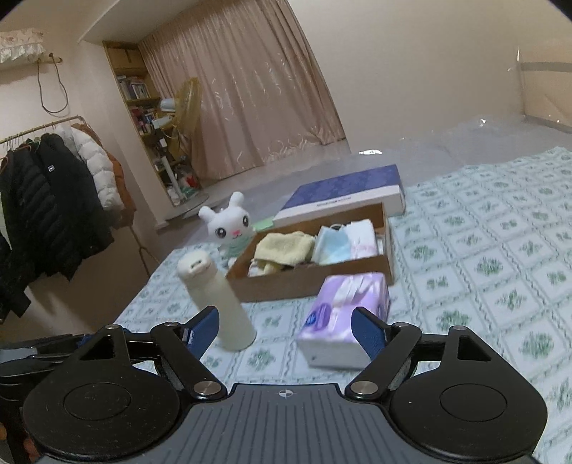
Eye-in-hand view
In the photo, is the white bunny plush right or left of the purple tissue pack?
left

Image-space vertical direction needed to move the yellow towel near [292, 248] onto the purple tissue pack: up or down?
down

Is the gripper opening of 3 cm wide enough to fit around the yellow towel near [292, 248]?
no

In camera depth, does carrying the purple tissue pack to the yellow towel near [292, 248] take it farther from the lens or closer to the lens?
farther

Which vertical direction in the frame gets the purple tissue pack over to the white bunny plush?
up

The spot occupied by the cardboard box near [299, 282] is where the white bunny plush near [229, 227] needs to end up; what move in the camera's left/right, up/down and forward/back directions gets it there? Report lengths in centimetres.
right: 16.8 cm, then down: 11.4 cm, then back: 19.2 cm

